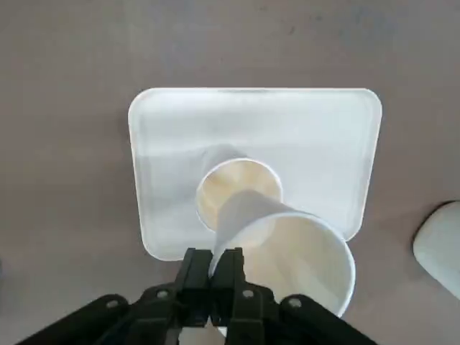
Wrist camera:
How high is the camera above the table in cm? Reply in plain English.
The camera is at 33.2 centimetres.

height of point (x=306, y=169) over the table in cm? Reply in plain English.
Its height is 0.0 centimetres.

